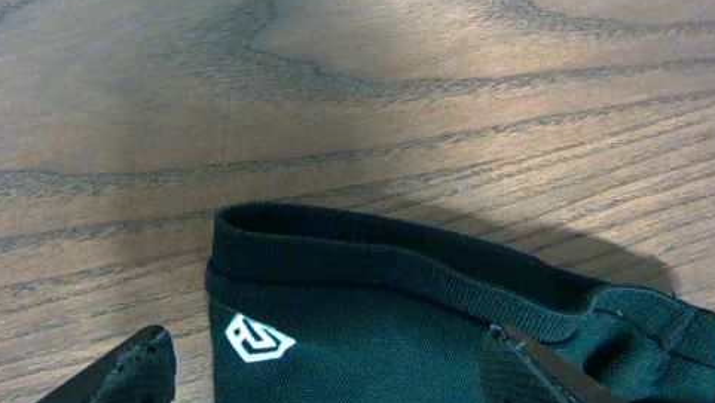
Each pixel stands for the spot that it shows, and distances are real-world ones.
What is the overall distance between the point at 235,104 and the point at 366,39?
47 mm

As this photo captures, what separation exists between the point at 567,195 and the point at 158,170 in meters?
0.130

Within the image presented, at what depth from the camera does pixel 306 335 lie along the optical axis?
0.446ft

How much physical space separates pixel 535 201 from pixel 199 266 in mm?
108

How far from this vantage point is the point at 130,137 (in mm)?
142

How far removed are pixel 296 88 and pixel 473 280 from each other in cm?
7.9

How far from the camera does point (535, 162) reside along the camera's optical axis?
0.161 meters

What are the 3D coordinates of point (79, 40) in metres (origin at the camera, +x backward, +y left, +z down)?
(-0.142, 0.086, -0.050)

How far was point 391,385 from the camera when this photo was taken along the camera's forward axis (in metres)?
0.144

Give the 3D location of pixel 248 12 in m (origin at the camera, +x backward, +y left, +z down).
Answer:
(-0.150, 0.035, -0.061)

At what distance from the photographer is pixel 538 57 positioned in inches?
6.45

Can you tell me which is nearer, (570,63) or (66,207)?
(66,207)

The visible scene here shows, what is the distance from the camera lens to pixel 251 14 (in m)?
0.151

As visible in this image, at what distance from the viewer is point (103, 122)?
141mm

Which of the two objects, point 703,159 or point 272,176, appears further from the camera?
point 703,159

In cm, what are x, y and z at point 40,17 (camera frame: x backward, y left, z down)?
(-14.1, 9.8, -5.7)

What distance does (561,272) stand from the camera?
152 mm

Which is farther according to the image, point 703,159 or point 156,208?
point 703,159

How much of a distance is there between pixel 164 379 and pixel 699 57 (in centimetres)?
19.6

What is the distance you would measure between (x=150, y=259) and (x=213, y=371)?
0.037 metres

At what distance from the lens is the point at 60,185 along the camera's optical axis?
0.454 feet
